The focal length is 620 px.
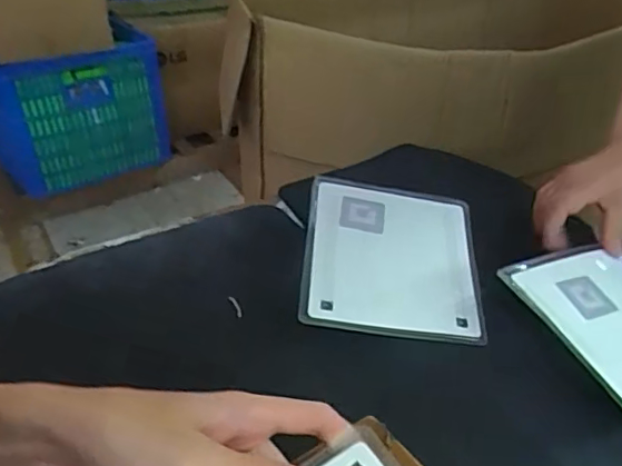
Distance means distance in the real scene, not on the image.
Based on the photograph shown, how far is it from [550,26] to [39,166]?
4.601ft

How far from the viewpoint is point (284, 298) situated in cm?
55.0

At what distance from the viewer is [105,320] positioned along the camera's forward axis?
1.868 ft

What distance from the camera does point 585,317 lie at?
0.45m

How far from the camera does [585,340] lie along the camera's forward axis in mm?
430

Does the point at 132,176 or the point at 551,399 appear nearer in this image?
the point at 551,399

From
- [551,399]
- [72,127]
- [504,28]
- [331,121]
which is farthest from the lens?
[72,127]

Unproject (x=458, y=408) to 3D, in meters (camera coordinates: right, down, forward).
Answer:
(0.113, 0.135, 0.459)

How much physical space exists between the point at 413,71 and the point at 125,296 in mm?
415

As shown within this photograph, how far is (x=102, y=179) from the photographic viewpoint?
1988 millimetres

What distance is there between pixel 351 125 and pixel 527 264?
0.45m

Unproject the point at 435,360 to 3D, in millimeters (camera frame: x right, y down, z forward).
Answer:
(100, 102, 483)

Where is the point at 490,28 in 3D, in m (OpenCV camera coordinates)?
(0.363, -0.413, 1.236)

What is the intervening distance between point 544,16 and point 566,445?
1006 mm

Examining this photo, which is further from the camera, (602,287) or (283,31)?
(283,31)

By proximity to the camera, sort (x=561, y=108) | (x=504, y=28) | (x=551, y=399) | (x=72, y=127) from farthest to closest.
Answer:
(x=72, y=127)
(x=504, y=28)
(x=561, y=108)
(x=551, y=399)

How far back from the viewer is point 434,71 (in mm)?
734

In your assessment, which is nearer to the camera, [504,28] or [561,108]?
[561,108]

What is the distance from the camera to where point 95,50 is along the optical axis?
5.695 feet

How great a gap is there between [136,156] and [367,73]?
1.37 meters

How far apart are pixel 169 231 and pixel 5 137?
4.563 ft

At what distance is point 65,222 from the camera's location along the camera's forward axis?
1942 mm

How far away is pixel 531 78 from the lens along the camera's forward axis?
2.420ft
